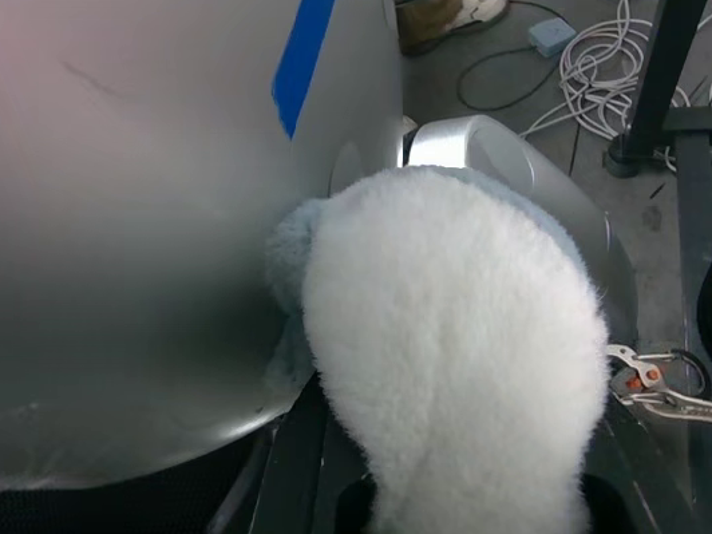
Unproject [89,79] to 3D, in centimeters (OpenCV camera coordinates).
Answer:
(-3.2, -2.3, 6.5)

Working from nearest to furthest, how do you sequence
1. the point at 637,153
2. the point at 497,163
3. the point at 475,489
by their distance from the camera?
the point at 475,489 → the point at 497,163 → the point at 637,153

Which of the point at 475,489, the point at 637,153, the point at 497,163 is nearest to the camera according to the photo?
the point at 475,489

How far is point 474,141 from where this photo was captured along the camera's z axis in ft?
0.893

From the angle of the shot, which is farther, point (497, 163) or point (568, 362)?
point (497, 163)

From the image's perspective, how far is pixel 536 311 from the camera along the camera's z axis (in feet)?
0.195

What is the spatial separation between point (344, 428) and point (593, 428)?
3.1 cm

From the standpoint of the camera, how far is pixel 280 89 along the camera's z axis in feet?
0.288

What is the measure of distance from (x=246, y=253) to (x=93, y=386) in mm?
29

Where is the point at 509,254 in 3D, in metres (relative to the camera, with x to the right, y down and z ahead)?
(0.018, -0.001, 0.060)

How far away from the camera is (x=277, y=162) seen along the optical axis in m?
0.086

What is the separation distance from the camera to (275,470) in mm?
64

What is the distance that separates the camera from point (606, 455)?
0.062 meters

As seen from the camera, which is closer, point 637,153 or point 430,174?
point 430,174

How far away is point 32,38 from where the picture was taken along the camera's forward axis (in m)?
0.061

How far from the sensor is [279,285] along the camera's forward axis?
0.283 feet

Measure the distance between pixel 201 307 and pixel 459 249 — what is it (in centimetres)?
4.1

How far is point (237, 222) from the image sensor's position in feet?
0.268

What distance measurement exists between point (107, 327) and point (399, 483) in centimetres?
4.4

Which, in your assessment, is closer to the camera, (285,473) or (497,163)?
(285,473)

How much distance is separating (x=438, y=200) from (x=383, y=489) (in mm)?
34

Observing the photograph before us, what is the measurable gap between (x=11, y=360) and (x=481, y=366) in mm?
58

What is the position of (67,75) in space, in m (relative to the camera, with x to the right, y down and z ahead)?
(-0.034, -0.022, 0.063)
